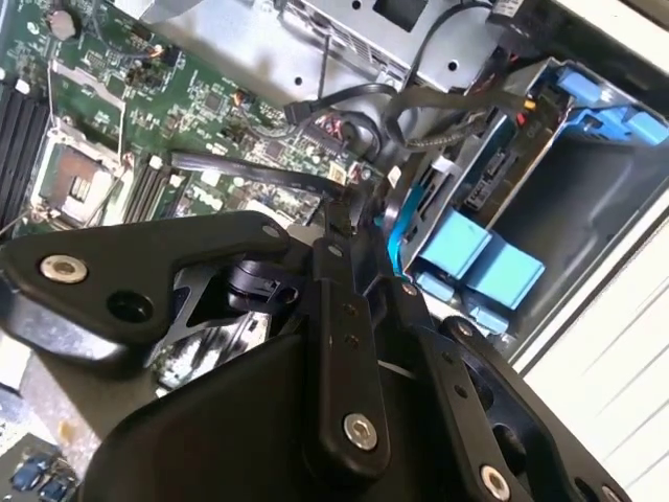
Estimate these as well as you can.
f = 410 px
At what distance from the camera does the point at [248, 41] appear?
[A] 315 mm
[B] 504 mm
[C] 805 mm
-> A
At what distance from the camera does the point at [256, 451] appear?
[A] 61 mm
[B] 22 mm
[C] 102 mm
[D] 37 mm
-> A
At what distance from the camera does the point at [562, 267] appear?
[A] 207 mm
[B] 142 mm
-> A
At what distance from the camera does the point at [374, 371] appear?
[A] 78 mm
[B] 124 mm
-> A
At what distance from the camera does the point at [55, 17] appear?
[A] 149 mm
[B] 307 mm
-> B
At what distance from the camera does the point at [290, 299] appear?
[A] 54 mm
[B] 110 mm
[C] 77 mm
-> B
